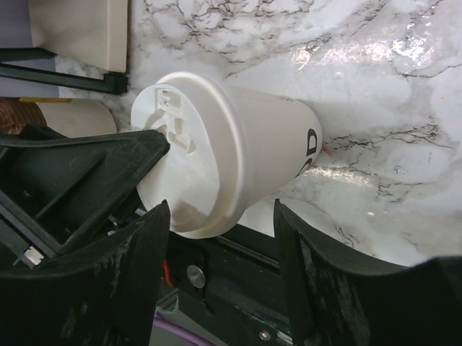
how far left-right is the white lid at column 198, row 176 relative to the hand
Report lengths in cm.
left: 1.0 centimeters
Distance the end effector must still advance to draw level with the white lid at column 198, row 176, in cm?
0.5 centimeters
